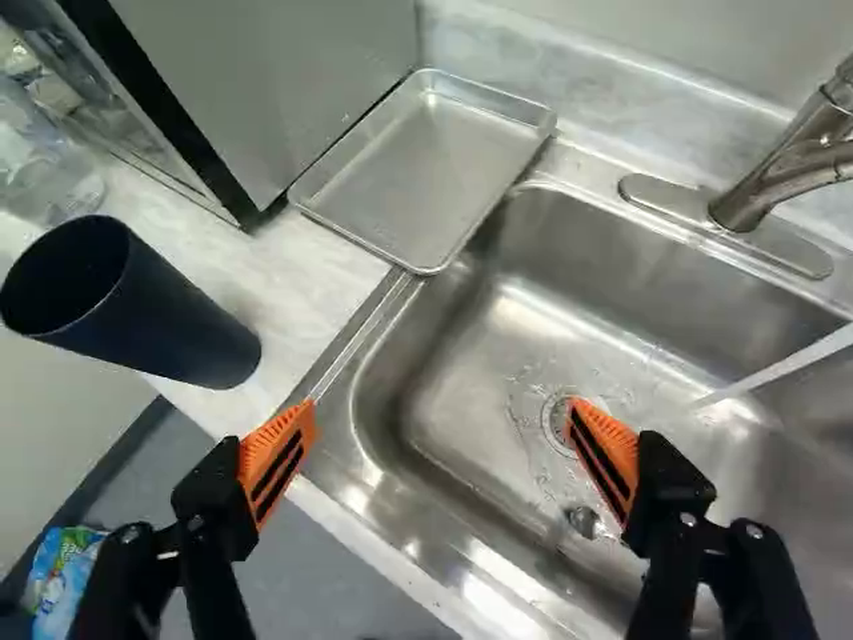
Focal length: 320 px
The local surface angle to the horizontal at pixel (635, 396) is 8 degrees.
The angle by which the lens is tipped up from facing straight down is 25 degrees.
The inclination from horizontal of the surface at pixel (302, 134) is 89 degrees.
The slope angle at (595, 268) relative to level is 80 degrees.
